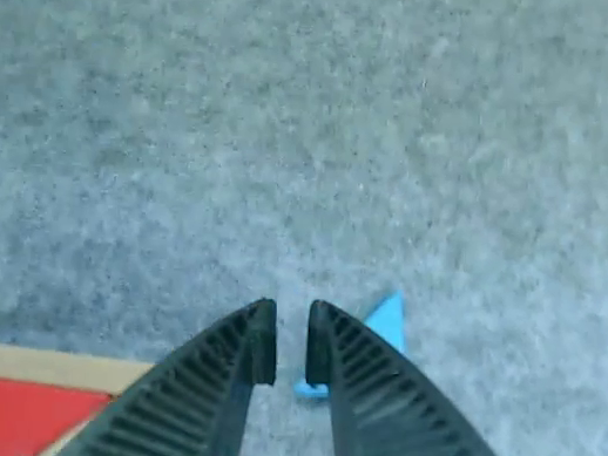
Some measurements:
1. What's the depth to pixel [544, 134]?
201 millimetres
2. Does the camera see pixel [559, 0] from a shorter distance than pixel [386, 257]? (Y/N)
N
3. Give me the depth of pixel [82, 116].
204 millimetres
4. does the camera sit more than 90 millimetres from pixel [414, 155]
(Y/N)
Y
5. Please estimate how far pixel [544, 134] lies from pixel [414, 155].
50 millimetres
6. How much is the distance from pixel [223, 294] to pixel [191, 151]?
56 millimetres
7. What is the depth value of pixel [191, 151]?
199 millimetres
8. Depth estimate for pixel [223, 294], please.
184 millimetres
